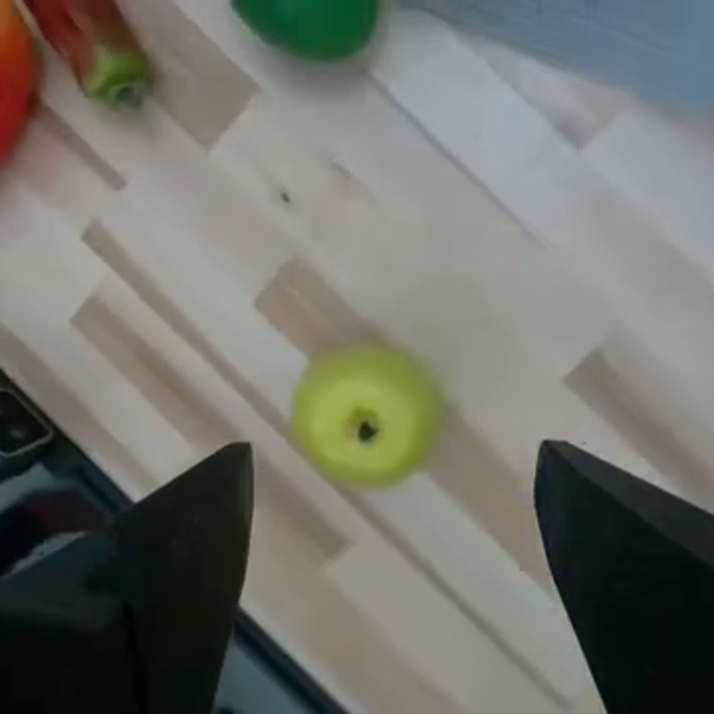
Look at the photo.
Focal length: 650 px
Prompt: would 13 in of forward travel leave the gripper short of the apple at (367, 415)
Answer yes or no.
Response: no

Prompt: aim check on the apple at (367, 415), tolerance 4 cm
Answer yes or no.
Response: no

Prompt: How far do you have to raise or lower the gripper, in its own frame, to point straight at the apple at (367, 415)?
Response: down: 2.9 in

